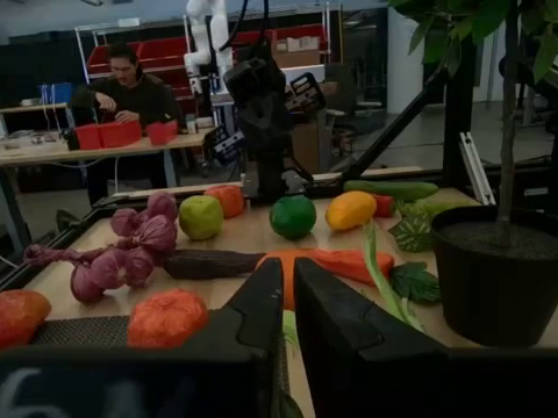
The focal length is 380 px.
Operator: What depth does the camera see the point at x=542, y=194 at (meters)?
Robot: It's 0.792m away.
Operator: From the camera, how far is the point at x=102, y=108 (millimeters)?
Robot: The camera is 2410mm from the point at x=102, y=108.
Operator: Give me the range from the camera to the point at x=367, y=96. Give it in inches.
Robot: About 205.1in from the camera.
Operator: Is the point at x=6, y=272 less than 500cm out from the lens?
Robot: Yep
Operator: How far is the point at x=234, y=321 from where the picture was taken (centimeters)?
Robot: Its depth is about 6.7cm.
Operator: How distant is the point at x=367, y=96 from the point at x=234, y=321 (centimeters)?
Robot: Best guess: 550.6cm.
